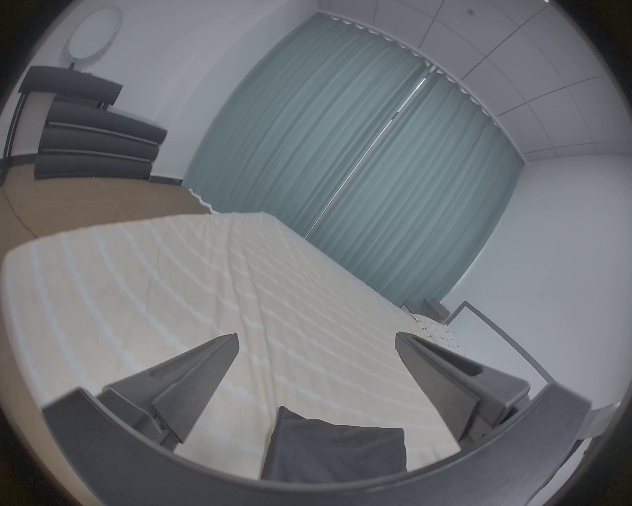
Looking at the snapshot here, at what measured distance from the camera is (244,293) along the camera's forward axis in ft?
1.399

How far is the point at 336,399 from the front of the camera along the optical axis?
0.309 m

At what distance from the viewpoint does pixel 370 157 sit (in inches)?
56.04

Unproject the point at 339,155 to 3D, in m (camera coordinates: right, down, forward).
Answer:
(0.228, -0.910, 1.449)

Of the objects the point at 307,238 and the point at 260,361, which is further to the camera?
the point at 307,238

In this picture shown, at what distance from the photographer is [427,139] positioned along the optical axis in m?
1.298

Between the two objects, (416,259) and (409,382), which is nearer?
(409,382)

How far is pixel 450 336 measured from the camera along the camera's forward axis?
1.154m

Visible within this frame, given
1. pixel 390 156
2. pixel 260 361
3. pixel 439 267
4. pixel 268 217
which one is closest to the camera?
pixel 260 361

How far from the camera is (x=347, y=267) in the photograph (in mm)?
1709

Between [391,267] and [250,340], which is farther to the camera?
[391,267]

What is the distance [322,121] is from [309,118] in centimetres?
13.6

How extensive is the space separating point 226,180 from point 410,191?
1869mm

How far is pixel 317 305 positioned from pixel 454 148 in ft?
6.604

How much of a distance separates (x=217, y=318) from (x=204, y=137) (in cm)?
216.0

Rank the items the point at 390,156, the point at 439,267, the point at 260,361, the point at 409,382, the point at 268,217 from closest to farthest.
the point at 260,361, the point at 409,382, the point at 268,217, the point at 390,156, the point at 439,267

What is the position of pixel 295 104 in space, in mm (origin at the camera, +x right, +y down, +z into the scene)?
(-201, -1476, 1352)

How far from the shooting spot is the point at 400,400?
0.396 meters

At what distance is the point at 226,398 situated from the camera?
0.192 meters

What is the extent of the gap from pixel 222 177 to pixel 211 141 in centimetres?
47.6

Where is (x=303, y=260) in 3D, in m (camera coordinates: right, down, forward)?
(-0.067, 0.040, 0.939)

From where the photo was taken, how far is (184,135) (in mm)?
1263

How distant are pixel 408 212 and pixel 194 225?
5.512 ft
